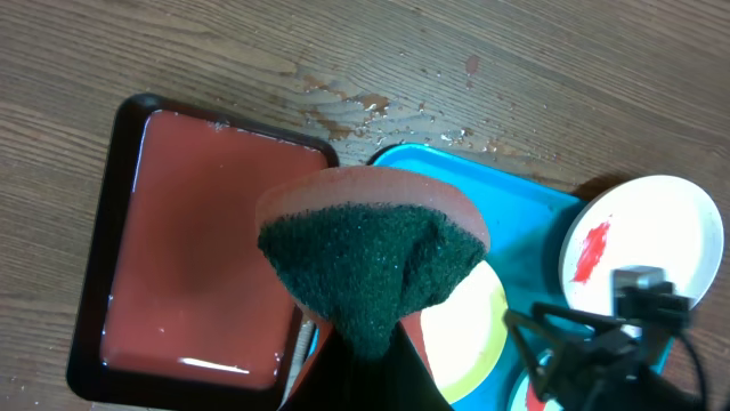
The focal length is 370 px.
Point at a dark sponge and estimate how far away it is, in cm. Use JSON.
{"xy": [371, 260], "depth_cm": 7.6}
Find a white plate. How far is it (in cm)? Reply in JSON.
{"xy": [655, 222], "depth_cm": 41.1}
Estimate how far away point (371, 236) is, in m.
0.07
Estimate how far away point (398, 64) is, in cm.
36.8
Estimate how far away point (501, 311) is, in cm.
40.9
